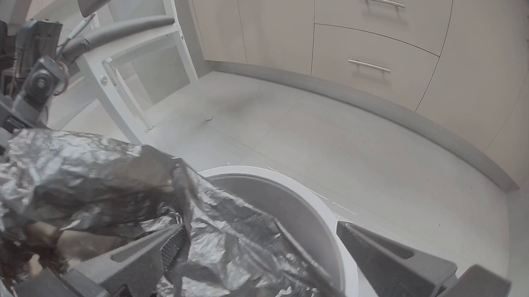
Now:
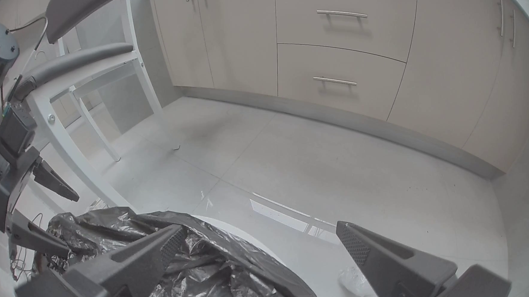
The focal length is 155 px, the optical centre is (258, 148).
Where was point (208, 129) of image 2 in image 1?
[240, 103]
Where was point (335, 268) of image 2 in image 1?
hidden
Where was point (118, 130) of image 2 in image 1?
[150, 101]
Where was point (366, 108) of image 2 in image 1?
[397, 97]
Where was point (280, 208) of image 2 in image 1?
[306, 181]
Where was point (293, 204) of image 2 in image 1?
[319, 178]
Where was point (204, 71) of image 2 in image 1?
[238, 46]
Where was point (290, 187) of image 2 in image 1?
[317, 163]
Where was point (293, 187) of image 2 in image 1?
[320, 163]
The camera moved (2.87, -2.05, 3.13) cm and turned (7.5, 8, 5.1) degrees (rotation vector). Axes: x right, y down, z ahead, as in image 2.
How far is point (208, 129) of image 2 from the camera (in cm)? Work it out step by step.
Same point in image 1: (240, 103)
Lens distortion: small
With the camera's turn undone = (240, 103) rotated by (-7.5, -8, -5.1) degrees = (215, 126)
Parallax in x = 215 - 208 = 7 px, too small to triangulate
Depth by eye ≈ 71.6 cm
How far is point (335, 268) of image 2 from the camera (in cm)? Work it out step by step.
Same point in image 1: hidden, so can't triangulate
Depth by eye ≈ 26.4 cm
